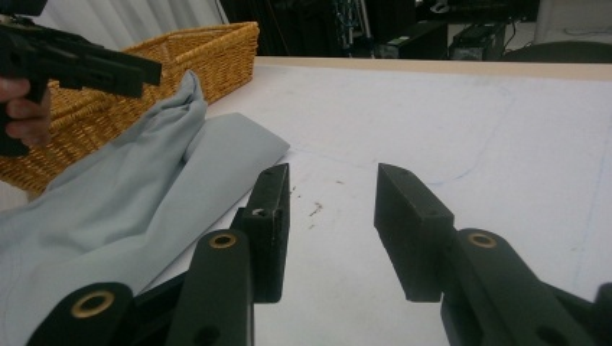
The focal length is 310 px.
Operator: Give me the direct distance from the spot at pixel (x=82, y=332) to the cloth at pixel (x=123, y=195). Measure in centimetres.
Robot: 25.5
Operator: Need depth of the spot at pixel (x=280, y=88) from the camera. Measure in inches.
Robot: 19.0
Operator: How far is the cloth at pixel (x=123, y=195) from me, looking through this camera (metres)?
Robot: 0.270
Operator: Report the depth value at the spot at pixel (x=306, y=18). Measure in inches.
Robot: 74.1
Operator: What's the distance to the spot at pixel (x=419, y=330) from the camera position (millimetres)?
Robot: 158
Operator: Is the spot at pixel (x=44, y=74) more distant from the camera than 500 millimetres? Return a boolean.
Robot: false
